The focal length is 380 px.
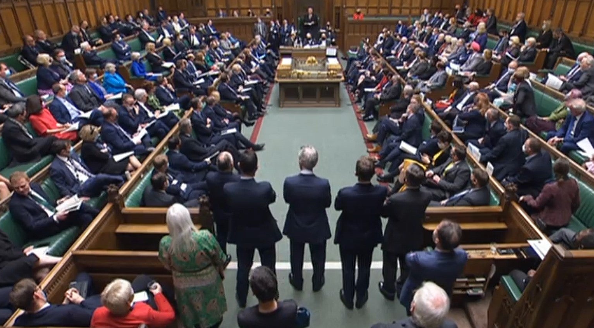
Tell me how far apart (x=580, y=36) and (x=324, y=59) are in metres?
6.41

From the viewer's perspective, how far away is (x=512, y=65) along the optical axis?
6.77 m

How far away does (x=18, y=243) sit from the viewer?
341 centimetres

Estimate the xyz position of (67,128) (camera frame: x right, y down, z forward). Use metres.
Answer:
(-3.07, -0.48, 5.16)

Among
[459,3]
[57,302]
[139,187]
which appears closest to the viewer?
[57,302]

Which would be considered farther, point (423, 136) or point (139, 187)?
point (423, 136)

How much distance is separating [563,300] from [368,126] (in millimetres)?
6006

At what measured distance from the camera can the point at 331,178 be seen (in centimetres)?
564

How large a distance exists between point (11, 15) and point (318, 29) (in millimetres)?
9854

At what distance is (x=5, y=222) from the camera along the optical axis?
3.29 m

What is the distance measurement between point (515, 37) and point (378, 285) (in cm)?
745

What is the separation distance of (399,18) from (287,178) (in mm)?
15103

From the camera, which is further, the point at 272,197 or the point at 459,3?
the point at 459,3

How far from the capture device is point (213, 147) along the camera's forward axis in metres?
5.49

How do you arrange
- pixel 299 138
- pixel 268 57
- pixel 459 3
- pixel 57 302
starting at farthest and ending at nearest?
1. pixel 459 3
2. pixel 268 57
3. pixel 299 138
4. pixel 57 302

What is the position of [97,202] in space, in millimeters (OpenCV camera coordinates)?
(-2166, 415, 4192)

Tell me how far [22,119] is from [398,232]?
15.0 feet

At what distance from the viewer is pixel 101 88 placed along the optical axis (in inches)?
262

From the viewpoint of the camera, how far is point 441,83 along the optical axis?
7562 mm

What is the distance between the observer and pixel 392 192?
375cm

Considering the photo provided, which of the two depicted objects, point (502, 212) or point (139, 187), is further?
point (139, 187)

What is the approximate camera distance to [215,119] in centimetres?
645

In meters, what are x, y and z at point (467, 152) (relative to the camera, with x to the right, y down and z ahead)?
(1.89, -0.13, 4.19)
